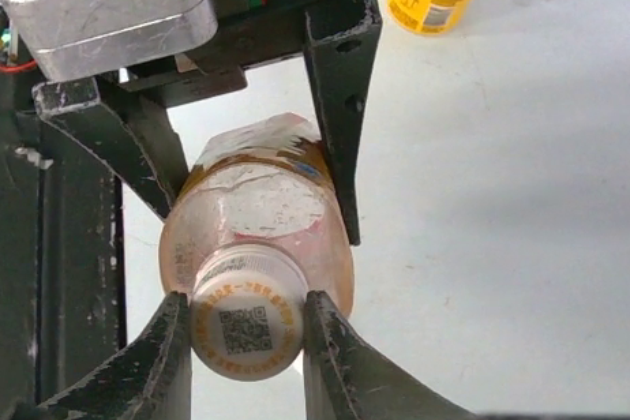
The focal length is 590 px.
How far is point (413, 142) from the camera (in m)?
0.482
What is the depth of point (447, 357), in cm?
42.9
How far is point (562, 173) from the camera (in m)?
0.472
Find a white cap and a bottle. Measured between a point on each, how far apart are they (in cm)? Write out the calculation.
White cap: pixel (250, 292), depth: about 13.6 cm
Bottle: pixel (254, 240), depth: about 15.2 cm
Gap across the image: about 1.2 cm
Depth gap = 15.2 - 13.6 = 1.6 cm
Straight-line distance = sqrt(gap across the image^2 + depth gap^2) = sqrt(1.2^2 + 1.6^2) = 2.0 cm
